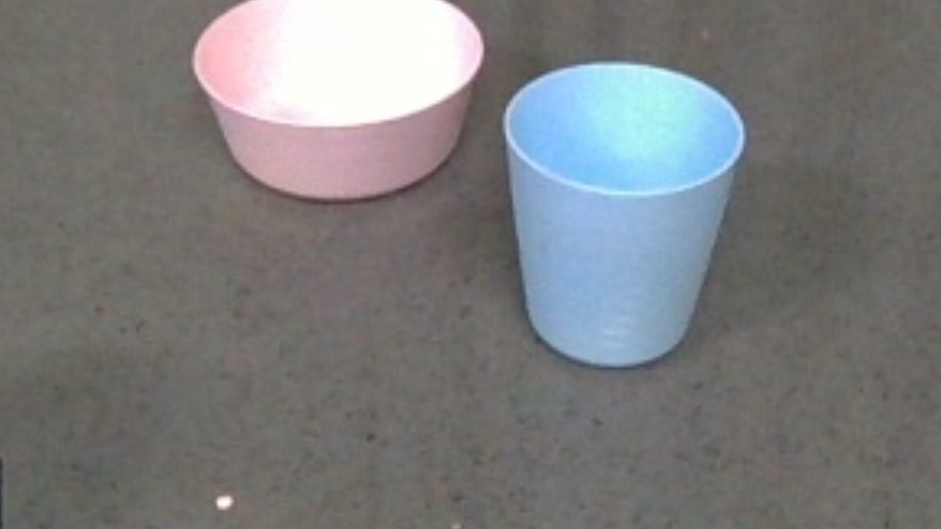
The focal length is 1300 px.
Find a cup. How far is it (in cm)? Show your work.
Position in the image: (621, 147)
Edges: (623, 63), (623, 365)
Apparent span = 365 - 63 = 302 px
Actual span: about 10.4 cm
Depth = focal length * actual span / apparent span = 1300 * 10.4 / 302 = 44.8 cm
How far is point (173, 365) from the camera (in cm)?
43.9
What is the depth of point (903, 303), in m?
0.459
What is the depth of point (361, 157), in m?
0.498
